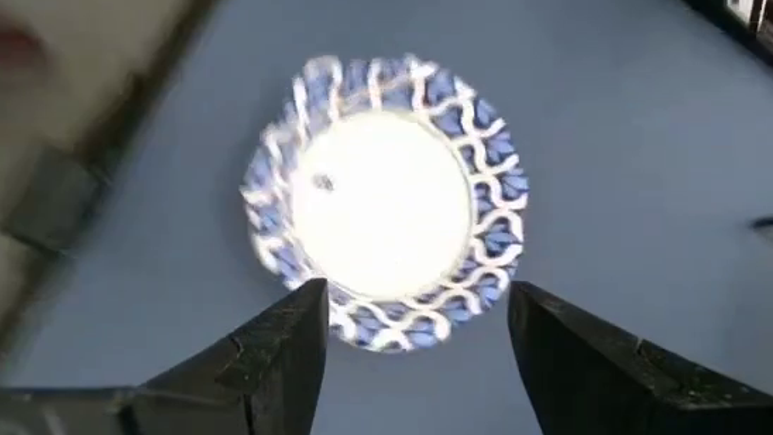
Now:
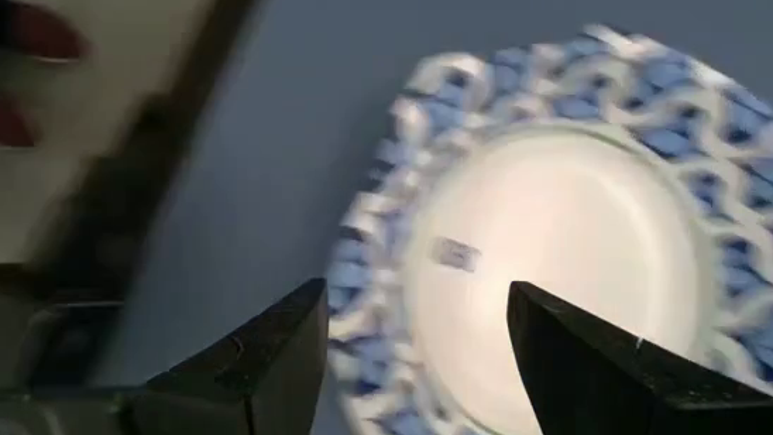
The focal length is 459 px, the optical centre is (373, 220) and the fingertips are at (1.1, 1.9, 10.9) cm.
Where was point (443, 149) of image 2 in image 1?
[317, 116]
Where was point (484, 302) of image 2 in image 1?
[339, 210]
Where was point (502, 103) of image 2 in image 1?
[353, 93]
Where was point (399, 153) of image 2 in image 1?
[293, 107]
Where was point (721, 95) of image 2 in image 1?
[473, 102]
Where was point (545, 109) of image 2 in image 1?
[378, 100]
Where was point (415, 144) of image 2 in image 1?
[302, 108]
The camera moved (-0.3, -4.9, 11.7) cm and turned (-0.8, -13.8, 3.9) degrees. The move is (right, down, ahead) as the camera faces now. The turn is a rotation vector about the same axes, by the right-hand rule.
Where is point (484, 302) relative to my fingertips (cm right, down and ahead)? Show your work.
Match in image 1: (339, 210)
Lens distortion: small
Corrected for the turn = (339, 210) rotated by (0.8, 13.8, -3.9) degrees = (449, 202)
Disparity in y = 202 - 302 = -100 px
Pixels from centre = 202 - 220 = -18 px
Depth = (focal length * move down - pixels from centre * move ahead) / disparity = (459 * (-4.9) - (-18) * 11.7) / (-100) = (-2249.1 - (-210.6)) / (-100) = -2038.5 / (-100) = 20.4 cm
Right of the camera = (x - centre x) * depth / focal length = (484 - 373) * 20.4 / 459 = 4.9 cm
Down from the camera = (y - centre y) * depth / focal length = (302 - 220) * 20.4 / 459 = 3.6 cm
Offset = (right, down, depth) - fingertips = (4.9, 3.6, 20.4) - (1.1, 1.9, 10.9) = (3.8, 1.7, 9.5) cm
Would the fingertips close on that exact spot? no
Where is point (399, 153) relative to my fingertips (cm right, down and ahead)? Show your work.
Match in image 1: (293, 107)
Lens distortion: small
Corrected for the turn = (293, 107) rotated by (0.8, 13.8, -3.9) degrees = (397, 104)
Disparity in y = 104 - 153 = -49 px
Pixels from centre = 104 - 220 = -116 px
Depth = (focal length * move down - pixels from centre * move ahead) / disparity = (459 * (-4.9) - (-116) * 11.7) / (-49) = (-2249.1 - (-1357.2)) / (-49) = -891.9 / (-49) = 18.2 cm
Right of the camera = (x - centre x) * depth / focal length = (399 - 373) * 18.2 / 459 = 1.0 cm
Down from the camera = (y - centre y) * depth / focal length = (153 - 220) * 18.2 / 459 = -2.7 cm
Offset = (right, down, depth) - fingertips = (1.0, -2.7, 18.2) - (1.1, 1.9, 10.9) = (-0.1, -4.6, 7.3) cm
Would the fingertips close on that exact spot? no
